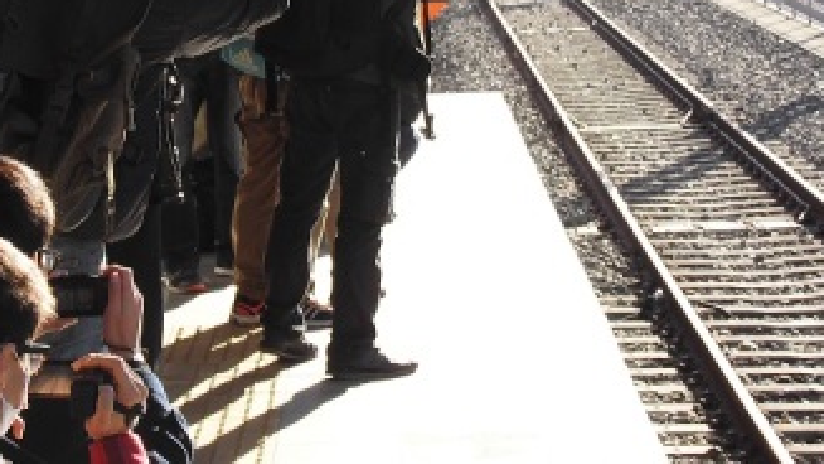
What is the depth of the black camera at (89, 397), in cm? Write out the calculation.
Opposite edges: (105, 371), (76, 417)
Actual size: about 6.9 cm
Size in the image = sqrt((105 - 76)^2 + (417 - 371)^2) = 54 px
Focal length: about 2940 px
Depth = focal length * actual size / size in the image = 2940 * 6.9 / 54 = 375.7 cm
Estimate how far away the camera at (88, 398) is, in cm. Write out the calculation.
Opposite edges: (105, 371), (76, 417)
Actual size: about 6.9 cm
Size in the image = sqrt((105 - 76)^2 + (417 - 371)^2) = 54 px
Depth = focal length * actual size / size in the image = 2940 * 6.9 / 54 = 375.7 cm
